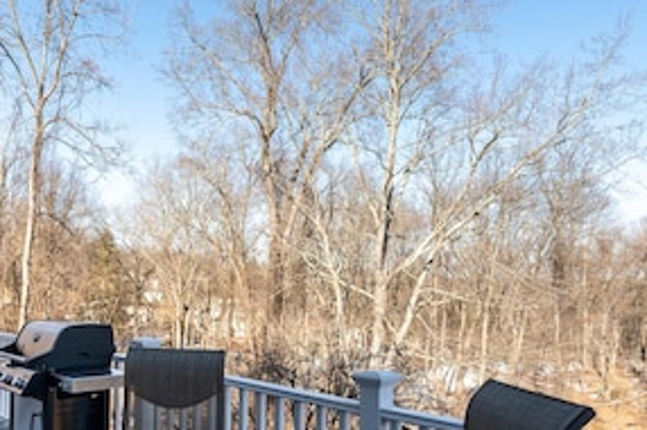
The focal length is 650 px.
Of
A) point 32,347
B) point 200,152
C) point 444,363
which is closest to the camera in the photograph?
point 32,347

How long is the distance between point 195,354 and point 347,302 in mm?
9433

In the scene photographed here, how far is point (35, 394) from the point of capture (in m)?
3.95

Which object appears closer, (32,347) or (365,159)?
(32,347)

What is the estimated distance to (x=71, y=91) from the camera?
38.3ft

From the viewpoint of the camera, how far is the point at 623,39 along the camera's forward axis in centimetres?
1235

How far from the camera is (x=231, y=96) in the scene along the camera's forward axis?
45.5 ft

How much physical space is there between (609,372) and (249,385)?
499 inches

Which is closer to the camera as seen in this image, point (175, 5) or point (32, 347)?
point (32, 347)

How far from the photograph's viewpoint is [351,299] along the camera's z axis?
1244 centimetres

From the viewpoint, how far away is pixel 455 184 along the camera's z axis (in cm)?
1260

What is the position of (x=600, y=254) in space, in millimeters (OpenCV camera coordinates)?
(5417, 900, 14233)

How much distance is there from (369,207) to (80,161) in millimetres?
5567

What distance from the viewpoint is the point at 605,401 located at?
1367cm

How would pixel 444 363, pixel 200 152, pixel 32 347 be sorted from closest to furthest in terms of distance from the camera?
pixel 32 347
pixel 444 363
pixel 200 152

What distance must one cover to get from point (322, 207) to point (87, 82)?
504cm

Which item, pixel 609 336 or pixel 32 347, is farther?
pixel 609 336

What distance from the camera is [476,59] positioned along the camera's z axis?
12932mm

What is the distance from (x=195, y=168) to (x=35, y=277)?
4507 mm

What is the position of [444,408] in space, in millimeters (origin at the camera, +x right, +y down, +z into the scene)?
(1883, 3141, 10603)

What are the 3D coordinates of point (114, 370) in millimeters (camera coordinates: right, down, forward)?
(-1518, 1116, 4418)

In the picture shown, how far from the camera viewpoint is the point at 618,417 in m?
14.0

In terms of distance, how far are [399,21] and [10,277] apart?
948 centimetres
